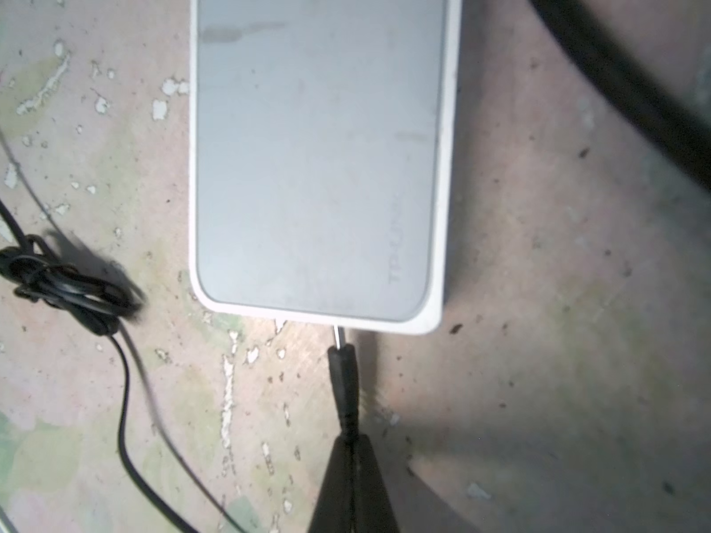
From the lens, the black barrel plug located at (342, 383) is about 8.5 cm away.
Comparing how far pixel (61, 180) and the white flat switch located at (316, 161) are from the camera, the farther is pixel (61, 180).
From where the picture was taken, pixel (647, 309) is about 7.5 cm away.
